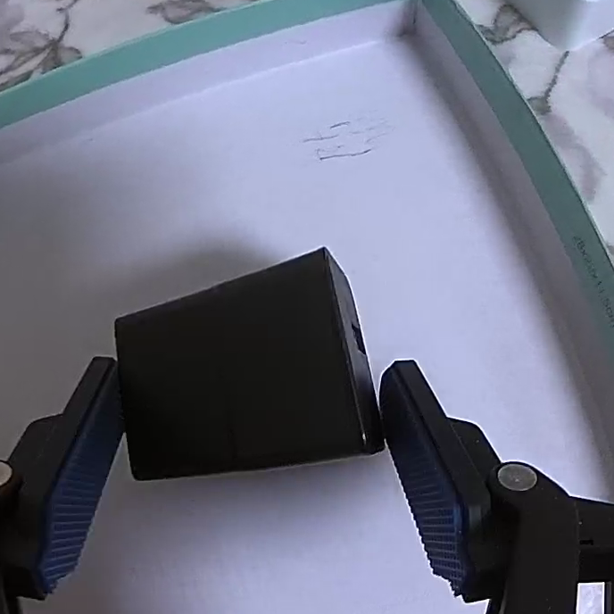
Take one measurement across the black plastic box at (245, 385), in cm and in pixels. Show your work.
Real size: about 3.8 cm
Edges: (228, 281), (259, 467)
Size in the image = sqrt((259 - 228)^2 + (467 - 281)^2) = 189 px
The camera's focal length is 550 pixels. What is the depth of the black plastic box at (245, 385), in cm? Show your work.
Depth = focal length * real size / size in the image = 550 * 3.8 / 189 = 11.1 cm
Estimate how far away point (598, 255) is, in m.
0.119
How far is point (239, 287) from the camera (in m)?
0.110
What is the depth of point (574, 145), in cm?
16.4
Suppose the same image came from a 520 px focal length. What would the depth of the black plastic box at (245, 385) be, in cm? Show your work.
Depth = focal length * real size / size in the image = 520 * 3.8 / 189 = 10.5 cm
